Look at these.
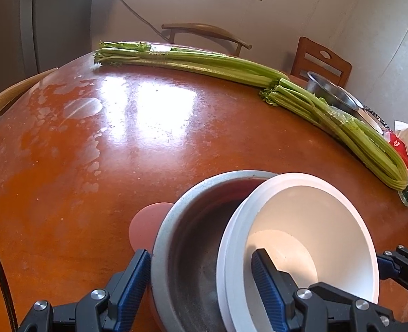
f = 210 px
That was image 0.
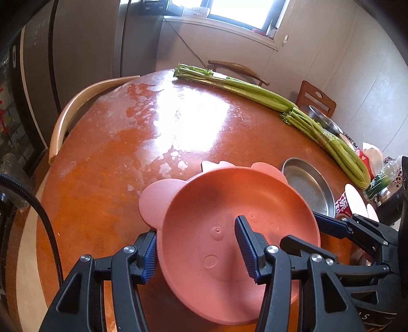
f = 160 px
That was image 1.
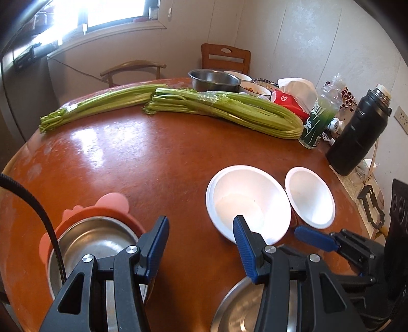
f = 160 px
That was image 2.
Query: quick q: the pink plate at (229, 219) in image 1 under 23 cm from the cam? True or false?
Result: True.
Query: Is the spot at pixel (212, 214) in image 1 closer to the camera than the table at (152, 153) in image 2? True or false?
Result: True.
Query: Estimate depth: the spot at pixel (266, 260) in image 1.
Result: 7.2 cm.
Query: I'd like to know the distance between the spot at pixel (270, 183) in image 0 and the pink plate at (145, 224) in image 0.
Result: 8.6 cm.
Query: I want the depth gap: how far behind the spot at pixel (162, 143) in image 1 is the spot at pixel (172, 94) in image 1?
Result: 10.6 cm.
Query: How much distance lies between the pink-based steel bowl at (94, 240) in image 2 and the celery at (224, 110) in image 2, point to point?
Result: 34.6 cm.
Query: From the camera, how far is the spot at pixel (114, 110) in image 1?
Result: 24.4 cm.
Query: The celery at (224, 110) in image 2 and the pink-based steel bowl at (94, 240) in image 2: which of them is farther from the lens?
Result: The celery.
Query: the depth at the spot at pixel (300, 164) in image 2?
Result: 31.0 cm.
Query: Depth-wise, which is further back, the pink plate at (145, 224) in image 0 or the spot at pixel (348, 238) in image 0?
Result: The pink plate at (145, 224) in image 0.
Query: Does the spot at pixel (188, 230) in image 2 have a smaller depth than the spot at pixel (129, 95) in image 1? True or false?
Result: True.
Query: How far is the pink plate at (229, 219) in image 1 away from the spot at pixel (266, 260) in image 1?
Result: 7.1 cm.
